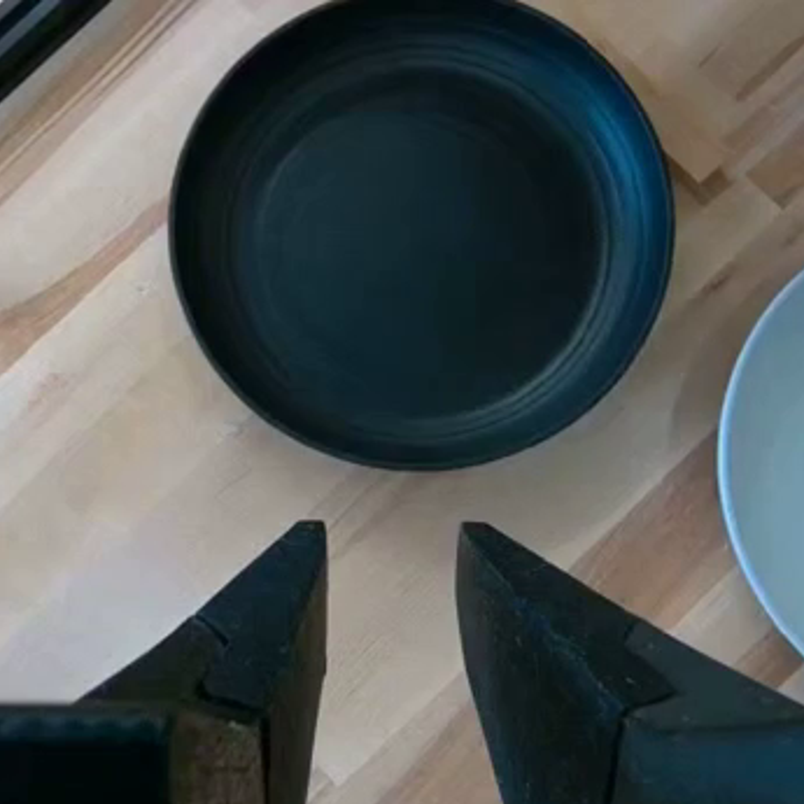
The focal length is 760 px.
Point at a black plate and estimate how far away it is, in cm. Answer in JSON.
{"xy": [422, 206], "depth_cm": 31.7}
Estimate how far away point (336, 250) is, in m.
0.32
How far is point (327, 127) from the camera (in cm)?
32.0
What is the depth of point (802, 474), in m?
0.30
